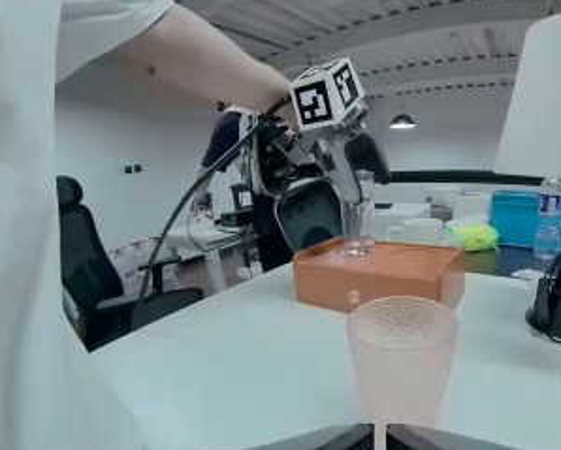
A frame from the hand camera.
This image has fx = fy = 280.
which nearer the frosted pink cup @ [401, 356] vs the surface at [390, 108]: frosted pink cup @ [401, 356]
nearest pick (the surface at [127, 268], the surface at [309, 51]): surface at [127, 268]
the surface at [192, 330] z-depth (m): 0.43
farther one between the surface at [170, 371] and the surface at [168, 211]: surface at [168, 211]
